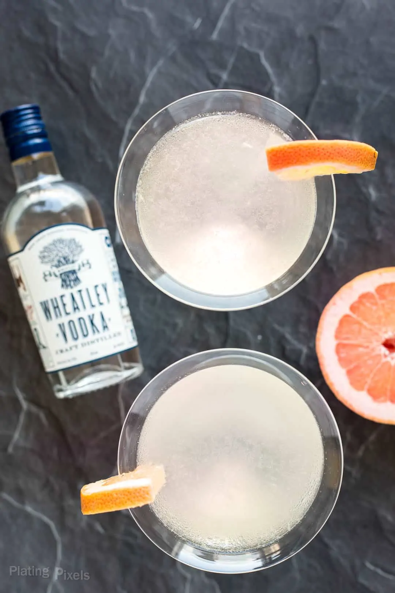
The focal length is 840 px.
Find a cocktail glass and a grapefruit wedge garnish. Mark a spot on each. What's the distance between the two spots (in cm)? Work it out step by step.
Cocktail glass: at (244, 413), depth ≈ 43.9 cm
Grapefruit wedge garnish: at (320, 157), depth ≈ 40.1 cm
Difference across the image ≈ 13.2 cm
Depth difference = 43.9 - 40.1 = 3.8 cm
Total distance = √(difference across the image² + depth difference²) = √(13.2² + 3.8²) = 13.7 cm
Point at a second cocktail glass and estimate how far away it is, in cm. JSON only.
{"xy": [233, 459], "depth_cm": 44.0}
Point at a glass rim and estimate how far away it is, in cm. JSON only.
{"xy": [192, 369], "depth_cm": 45.0}
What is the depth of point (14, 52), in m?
0.485
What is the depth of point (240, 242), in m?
0.434
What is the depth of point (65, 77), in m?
0.484
